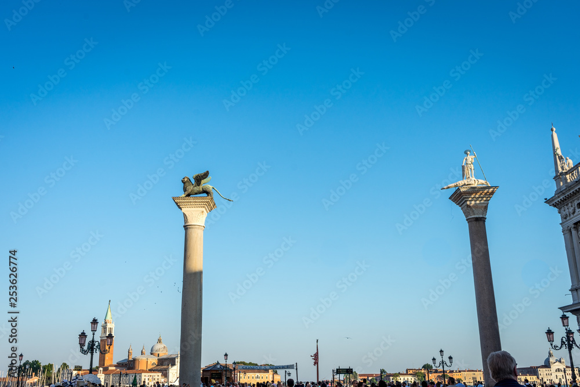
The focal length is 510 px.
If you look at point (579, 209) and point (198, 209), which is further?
point (579, 209)

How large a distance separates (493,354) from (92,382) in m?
12.9

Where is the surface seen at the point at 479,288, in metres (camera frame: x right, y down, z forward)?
(6.01, 3.02, 16.28)

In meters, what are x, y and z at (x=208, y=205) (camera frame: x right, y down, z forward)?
(-3.14, 0.47, 19.75)

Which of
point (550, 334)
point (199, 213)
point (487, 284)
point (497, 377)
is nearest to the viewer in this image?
point (497, 377)

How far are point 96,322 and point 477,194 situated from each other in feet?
62.8

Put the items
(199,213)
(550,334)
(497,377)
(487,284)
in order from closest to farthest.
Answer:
1. (497,377)
2. (487,284)
3. (199,213)
4. (550,334)

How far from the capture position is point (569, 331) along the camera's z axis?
24953 millimetres

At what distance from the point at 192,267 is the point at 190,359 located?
3180mm

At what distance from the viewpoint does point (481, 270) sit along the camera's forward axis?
1644cm

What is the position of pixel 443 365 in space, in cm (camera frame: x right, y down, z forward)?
(1109, 1241, 3706)

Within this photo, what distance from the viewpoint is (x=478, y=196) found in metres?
17.2

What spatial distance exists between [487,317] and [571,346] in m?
11.8

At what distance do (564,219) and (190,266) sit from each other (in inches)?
804

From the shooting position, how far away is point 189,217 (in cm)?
1947

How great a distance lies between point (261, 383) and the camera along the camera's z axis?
21.9m

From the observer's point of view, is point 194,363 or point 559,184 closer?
point 194,363

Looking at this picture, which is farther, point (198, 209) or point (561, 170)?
point (561, 170)

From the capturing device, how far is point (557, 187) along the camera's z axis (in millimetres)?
28109

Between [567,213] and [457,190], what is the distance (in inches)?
520

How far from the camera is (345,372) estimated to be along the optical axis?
1345 inches

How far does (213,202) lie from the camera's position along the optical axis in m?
20.0

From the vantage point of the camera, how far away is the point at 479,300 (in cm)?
1619
